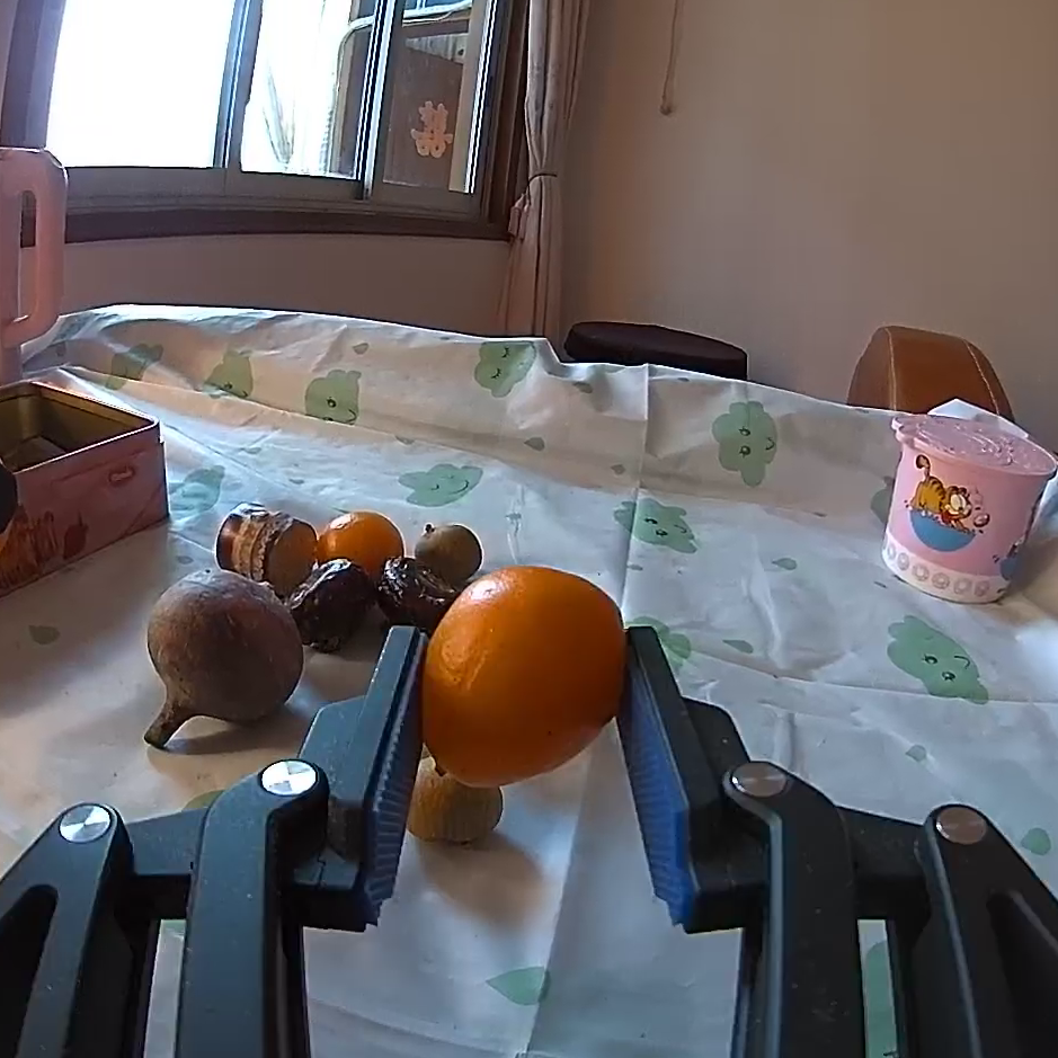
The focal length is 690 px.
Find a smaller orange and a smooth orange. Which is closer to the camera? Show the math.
Smaller orange: pixel (361, 536), depth ≈ 26.8 cm
Smooth orange: pixel (523, 674), depth ≈ 10.1 cm
Comparison: 10.1 < 26.8
Closer to the camera: smooth orange
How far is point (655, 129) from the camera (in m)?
2.38
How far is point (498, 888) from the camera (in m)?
0.15
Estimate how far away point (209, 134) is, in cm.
141.9
